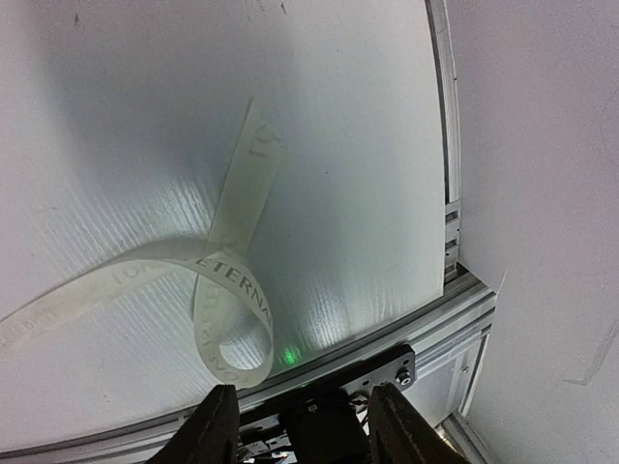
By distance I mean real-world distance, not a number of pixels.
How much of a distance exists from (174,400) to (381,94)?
266mm

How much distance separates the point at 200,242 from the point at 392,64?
0.14m

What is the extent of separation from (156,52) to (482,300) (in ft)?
1.02

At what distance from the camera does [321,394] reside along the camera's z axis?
0.25 m

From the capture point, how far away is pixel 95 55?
4.45 inches

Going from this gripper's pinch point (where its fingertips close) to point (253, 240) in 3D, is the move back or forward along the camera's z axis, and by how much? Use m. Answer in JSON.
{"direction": "forward", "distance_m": 0.093}

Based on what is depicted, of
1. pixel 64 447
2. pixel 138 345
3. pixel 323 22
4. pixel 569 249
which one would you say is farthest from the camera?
pixel 64 447

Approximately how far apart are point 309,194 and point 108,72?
0.398ft

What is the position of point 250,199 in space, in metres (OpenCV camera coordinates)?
(-0.028, -0.017, 0.173)

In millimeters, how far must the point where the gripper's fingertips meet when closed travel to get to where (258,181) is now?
112

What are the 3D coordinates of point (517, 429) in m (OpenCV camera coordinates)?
(0.246, 0.226, 0.280)

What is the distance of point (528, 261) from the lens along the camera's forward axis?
0.666ft

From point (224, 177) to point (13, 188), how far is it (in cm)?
11.5

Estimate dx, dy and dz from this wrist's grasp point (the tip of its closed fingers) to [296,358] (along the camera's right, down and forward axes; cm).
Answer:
(-0.7, 4.8, 15.7)

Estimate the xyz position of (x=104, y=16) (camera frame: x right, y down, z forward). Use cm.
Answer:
(-8.6, -9.4, 10.6)

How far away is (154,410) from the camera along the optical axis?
233mm

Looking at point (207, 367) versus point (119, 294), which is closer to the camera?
point (119, 294)

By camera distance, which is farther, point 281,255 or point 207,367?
point 207,367

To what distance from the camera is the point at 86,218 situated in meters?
0.15

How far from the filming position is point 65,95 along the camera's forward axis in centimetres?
11.6

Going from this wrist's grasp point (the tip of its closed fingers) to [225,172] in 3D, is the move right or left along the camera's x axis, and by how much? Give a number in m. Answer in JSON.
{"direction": "left", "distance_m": 0.041}

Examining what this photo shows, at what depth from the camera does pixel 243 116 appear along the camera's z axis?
151mm

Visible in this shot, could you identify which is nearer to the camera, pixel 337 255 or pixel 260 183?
pixel 260 183

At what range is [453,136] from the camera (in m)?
0.20

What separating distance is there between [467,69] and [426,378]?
1.008 feet

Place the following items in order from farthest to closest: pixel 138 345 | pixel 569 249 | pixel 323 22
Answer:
1. pixel 138 345
2. pixel 569 249
3. pixel 323 22

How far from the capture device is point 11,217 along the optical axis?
13.0 centimetres
